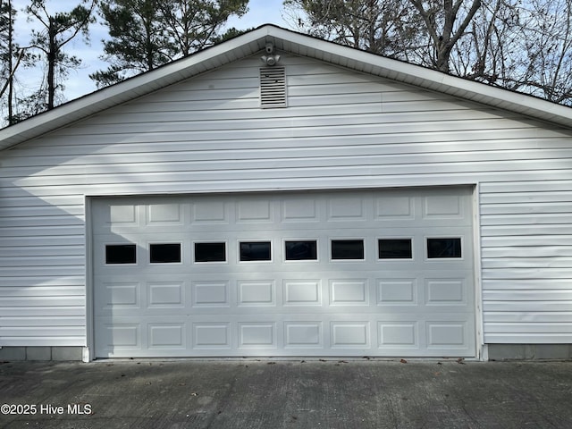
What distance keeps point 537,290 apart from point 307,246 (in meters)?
3.17

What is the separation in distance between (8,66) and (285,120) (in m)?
17.4

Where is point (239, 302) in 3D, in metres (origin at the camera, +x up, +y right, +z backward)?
(-1.27, -0.66, -6.13)

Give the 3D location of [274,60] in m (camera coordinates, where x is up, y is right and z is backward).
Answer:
(2.19, -0.16, -6.05)

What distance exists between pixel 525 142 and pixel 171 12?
13.5 metres

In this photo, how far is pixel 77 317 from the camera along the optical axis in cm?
614

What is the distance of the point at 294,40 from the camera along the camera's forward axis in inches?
226

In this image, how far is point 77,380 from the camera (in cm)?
542

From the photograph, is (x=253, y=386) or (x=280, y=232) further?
(x=280, y=232)

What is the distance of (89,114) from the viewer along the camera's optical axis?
20.3 ft

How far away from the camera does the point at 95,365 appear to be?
5.98 metres

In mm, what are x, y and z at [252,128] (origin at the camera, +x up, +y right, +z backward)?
(1240, -482, -6113)

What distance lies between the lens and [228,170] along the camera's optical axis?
6.10m

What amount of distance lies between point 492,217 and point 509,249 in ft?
1.61

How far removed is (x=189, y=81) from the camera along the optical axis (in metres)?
6.22

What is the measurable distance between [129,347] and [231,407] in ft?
8.01

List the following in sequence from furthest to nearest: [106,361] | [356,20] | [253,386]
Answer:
[356,20] > [106,361] > [253,386]

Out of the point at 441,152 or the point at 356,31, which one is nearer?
the point at 441,152

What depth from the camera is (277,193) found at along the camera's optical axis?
6.16 metres

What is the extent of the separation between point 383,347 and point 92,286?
170 inches

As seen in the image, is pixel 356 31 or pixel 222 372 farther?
pixel 356 31

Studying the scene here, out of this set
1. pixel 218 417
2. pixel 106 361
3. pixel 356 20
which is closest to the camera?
pixel 218 417

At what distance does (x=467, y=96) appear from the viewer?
5828mm
